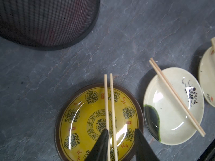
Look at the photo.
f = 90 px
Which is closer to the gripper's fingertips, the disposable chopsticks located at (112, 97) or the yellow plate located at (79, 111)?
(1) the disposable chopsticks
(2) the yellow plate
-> (1) the disposable chopsticks
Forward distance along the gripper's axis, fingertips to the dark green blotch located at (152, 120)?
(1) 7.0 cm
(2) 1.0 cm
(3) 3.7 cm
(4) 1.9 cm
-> (1) 7.0 cm
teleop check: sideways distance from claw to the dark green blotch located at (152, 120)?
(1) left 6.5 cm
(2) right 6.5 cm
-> (2) right 6.5 cm
